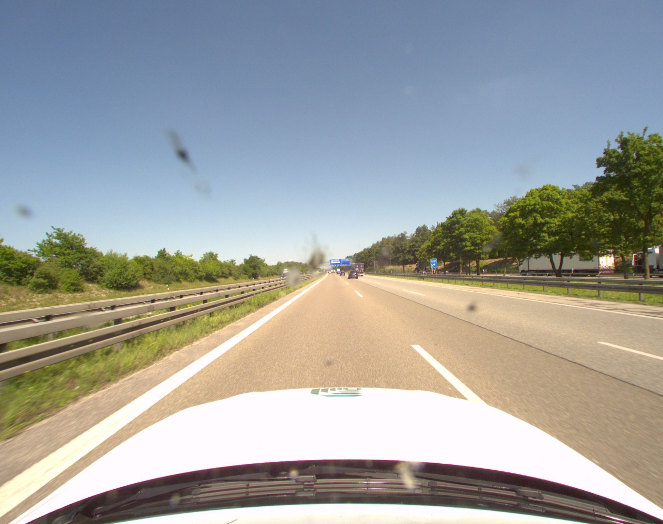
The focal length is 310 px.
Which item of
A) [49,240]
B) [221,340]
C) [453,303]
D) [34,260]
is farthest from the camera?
[49,240]

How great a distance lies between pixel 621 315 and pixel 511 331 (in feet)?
16.7

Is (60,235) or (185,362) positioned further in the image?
(60,235)

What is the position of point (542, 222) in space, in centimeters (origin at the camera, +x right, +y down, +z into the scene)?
(2240, -416, 3323)

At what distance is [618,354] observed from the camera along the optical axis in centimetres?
525

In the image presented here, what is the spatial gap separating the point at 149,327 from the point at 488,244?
1983 inches

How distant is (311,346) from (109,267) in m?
47.6

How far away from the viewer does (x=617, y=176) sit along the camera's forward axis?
1001 inches

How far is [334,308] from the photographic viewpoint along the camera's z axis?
41.7 feet

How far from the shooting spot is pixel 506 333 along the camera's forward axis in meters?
7.20

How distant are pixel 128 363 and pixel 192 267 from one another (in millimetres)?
70999

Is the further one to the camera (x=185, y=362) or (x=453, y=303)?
(x=453, y=303)

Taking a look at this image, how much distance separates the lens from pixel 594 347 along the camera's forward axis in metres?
5.75

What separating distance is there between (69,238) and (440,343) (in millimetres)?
48385

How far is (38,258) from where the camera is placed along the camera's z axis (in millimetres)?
33849

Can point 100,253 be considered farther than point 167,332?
Yes

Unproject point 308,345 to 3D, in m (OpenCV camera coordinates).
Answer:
(-0.47, 1.69, 6.32)

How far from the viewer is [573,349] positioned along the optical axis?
5.61m

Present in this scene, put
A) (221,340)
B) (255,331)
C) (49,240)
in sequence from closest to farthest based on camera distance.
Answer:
(221,340) → (255,331) → (49,240)

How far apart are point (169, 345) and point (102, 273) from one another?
4678 cm

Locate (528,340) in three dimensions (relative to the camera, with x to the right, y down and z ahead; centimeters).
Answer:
(408, 161, 644)

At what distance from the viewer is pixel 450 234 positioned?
51.0 meters

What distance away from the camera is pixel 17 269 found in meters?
31.6
